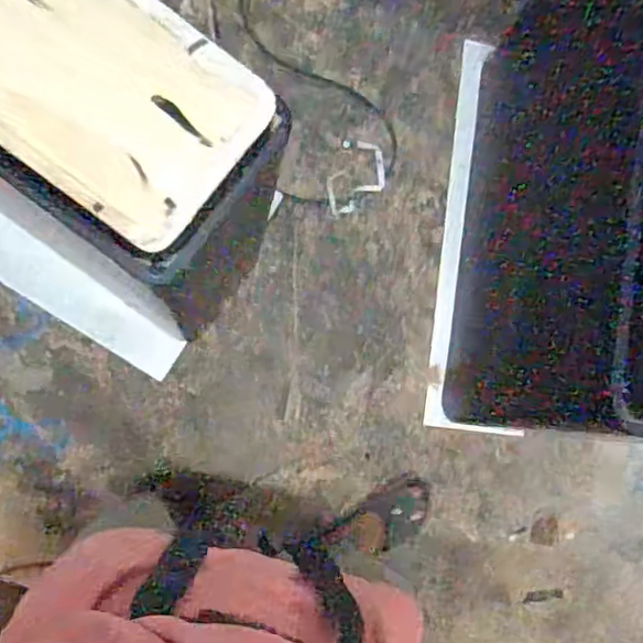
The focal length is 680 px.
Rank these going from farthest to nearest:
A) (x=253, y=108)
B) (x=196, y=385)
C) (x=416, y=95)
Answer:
(x=416, y=95) > (x=196, y=385) > (x=253, y=108)

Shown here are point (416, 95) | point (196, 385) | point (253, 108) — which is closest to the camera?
point (253, 108)

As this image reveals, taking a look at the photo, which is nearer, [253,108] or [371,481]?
[253,108]

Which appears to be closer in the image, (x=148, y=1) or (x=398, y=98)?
(x=148, y=1)

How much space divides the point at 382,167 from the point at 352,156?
0.220 feet

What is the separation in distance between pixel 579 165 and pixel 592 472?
699mm

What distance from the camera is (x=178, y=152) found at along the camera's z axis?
0.697 meters

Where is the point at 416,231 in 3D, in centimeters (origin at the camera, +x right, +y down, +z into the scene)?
(20.2, -18.5, 145.3)

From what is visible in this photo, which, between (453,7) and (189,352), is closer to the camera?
(189,352)

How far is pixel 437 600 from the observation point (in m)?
1.375

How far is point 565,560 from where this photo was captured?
1425 millimetres

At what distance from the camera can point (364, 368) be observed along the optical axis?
1400 millimetres

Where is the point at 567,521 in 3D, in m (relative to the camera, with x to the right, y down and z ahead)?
(0.529, 0.431, 1.425)

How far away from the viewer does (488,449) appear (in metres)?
1.415

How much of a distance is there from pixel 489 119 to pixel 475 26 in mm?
211

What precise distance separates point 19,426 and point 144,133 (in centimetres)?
81.1

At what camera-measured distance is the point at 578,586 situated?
1.427 m

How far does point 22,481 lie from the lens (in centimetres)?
127.1

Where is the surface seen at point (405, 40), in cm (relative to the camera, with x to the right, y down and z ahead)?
(18.0, -59.2, 149.6)

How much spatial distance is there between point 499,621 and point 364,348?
2.109 ft

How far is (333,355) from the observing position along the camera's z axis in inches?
54.67

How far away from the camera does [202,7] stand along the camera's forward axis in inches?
56.41

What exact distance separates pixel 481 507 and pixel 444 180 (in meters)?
0.698
